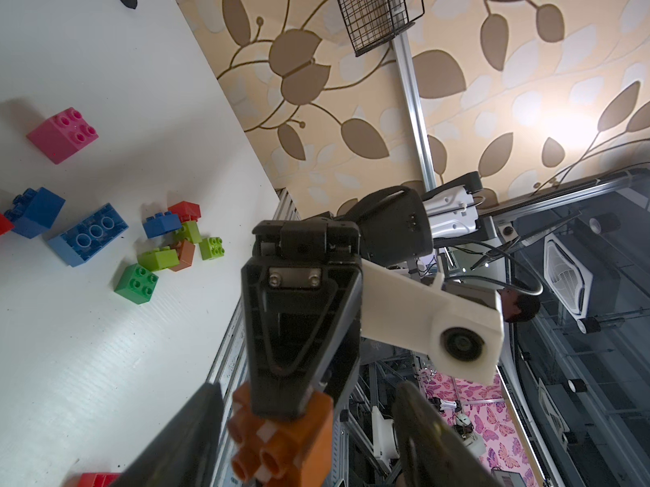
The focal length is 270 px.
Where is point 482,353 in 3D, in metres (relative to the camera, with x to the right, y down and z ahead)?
(0.082, 0.054, 0.148)

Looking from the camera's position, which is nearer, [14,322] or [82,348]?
[14,322]

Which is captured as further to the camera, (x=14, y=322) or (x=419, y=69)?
(x=419, y=69)

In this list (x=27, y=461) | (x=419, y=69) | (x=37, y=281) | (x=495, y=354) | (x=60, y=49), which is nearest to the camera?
(x=495, y=354)

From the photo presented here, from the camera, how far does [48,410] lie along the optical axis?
0.215 metres

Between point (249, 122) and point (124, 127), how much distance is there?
43.3cm

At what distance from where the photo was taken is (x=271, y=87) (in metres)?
0.694

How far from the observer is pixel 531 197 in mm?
797

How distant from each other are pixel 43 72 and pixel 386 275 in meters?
0.403

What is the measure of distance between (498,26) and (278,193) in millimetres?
628

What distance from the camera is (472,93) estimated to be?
66.8cm

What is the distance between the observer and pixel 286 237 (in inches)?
6.12

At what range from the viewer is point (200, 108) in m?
0.522

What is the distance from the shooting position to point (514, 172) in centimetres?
76.7

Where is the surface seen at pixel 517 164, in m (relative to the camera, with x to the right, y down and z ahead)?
(0.508, -0.197, 0.753)

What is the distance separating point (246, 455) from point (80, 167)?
13.59 inches

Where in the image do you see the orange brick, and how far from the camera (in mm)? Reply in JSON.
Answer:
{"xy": [284, 447], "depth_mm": 89}

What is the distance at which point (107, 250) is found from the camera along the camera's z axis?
292 mm
